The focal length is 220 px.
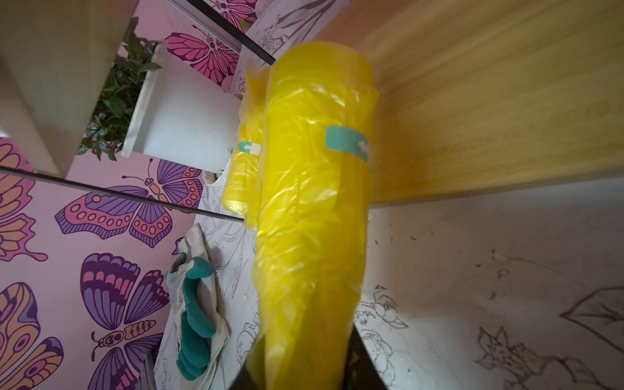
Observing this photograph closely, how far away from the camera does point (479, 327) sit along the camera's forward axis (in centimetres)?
10.0

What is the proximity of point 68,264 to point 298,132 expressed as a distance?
547 mm

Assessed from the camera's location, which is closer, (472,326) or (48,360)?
(472,326)

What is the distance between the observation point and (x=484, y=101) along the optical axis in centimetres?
11.2

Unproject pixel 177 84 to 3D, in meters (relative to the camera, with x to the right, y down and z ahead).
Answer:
(-0.166, -0.129, 0.283)

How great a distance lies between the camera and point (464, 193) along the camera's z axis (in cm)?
11.4

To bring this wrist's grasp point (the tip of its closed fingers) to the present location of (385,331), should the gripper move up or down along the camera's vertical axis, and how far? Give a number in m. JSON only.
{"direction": "down", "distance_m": 0.027}

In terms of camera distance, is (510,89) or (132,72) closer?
(510,89)

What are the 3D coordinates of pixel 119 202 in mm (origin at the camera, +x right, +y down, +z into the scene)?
(-376, 21, 440)

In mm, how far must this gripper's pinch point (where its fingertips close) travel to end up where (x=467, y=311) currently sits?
77

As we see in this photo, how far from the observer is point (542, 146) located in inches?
3.65

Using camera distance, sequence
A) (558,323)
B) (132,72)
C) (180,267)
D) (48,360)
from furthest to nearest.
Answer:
1. (48,360)
2. (180,267)
3. (132,72)
4. (558,323)

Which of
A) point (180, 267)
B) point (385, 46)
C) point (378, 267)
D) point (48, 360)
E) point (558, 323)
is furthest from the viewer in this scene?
point (48, 360)

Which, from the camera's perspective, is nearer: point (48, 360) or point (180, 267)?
point (180, 267)

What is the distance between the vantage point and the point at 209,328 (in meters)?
0.251

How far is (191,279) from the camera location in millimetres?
319

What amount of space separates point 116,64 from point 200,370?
333 mm

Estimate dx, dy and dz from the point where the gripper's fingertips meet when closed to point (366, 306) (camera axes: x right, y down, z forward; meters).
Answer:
(0.038, 0.019, 0.047)

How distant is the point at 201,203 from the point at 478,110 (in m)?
0.461

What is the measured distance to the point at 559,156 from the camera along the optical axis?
0.088 meters

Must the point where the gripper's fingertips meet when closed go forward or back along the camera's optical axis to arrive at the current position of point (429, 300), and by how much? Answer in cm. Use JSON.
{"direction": "forward", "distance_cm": 2.2}

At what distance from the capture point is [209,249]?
359 mm

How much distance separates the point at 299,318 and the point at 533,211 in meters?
0.112

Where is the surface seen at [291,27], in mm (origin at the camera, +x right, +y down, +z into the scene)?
(-23, -238, 341)

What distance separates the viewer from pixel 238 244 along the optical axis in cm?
29.1

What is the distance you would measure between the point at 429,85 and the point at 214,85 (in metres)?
0.313

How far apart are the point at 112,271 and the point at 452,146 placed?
58.8cm
